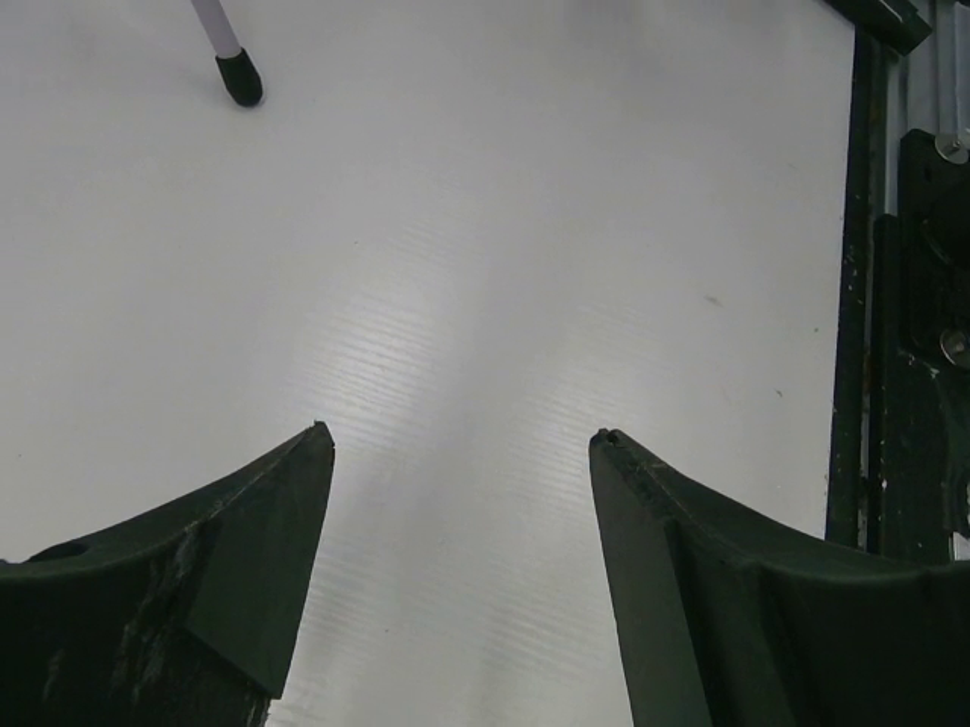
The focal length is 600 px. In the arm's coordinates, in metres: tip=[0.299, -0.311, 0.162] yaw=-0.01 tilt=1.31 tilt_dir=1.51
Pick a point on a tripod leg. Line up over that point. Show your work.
Tripod leg: pixel (240, 76)
Where the gripper would land: (418, 534)
Offset right in the picture: about -0.113 m
Offset up in the picture: about 0.239 m
Picture right, in the arm's axes = (cos(yaw), sin(yaw)) = (cos(-0.01), sin(-0.01)) = (1.000, -0.010)
Picture up, in the arm's axes = (-sin(yaw), cos(yaw)) = (0.010, 1.000)
Move = offset right * picture right + offset up * picture up = -0.113 * (1.000, -0.010) + 0.239 * (0.010, 1.000) = (-0.111, 0.240) m
Target = tip + move = (0.299, -0.311) + (-0.111, 0.240) = (0.188, -0.071) m
Length of the move = sqrt((-0.111)^2 + 0.240^2) = 0.264 m
Lined up before the move (within 0.02 m)? 0.264 >= 0.02, so no
